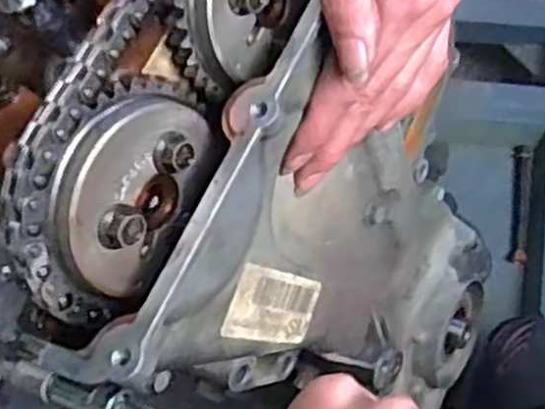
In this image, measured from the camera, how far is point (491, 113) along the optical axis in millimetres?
844

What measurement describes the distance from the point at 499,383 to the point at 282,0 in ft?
1.24

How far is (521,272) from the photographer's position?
77.1 cm

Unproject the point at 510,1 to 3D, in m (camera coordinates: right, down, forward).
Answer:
(0.326, -0.282, 0.951)

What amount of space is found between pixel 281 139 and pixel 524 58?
68.5cm

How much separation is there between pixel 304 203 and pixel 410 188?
0.10 meters

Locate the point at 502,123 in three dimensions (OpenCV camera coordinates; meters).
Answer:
(0.274, -0.098, 0.831)

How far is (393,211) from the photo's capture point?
434mm

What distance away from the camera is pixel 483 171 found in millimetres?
840

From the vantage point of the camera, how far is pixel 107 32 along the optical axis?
261 mm

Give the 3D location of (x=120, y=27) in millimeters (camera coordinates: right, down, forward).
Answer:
(-49, -59, 262)

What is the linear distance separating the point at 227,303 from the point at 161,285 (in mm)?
49

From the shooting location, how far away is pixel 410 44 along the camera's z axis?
0.31 m

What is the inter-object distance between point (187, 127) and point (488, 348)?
405 mm

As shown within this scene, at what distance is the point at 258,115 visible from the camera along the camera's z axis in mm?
286

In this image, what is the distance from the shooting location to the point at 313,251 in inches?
14.86

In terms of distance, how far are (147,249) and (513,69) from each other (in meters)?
0.75

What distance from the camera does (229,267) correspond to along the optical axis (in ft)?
1.00
